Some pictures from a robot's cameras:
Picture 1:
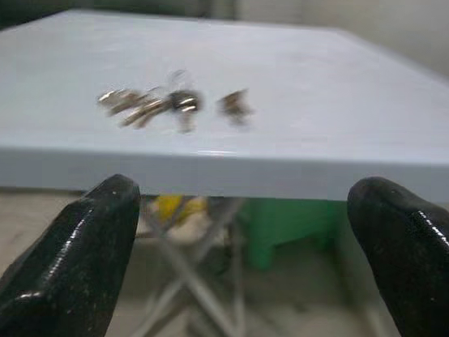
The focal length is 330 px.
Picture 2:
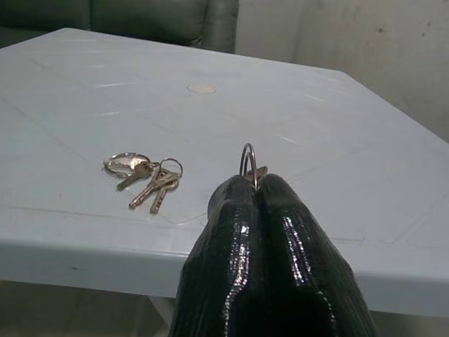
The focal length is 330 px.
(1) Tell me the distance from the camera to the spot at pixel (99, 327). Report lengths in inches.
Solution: 35.3 in
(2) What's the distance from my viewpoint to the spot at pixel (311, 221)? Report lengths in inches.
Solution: 2.8 in
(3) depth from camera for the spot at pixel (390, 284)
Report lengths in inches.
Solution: 9.2 in
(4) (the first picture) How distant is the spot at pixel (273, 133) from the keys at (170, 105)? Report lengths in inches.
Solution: 4.4 in
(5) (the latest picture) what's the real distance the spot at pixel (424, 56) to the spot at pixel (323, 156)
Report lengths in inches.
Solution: 23.9 in
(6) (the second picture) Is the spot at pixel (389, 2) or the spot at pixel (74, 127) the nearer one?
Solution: the spot at pixel (74, 127)
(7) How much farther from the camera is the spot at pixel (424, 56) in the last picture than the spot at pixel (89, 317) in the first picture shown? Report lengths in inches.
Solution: 28.7 in
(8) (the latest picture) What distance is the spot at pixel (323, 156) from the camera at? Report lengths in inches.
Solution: 15.3 in
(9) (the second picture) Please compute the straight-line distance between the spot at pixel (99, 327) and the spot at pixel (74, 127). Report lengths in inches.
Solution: 29.6 in
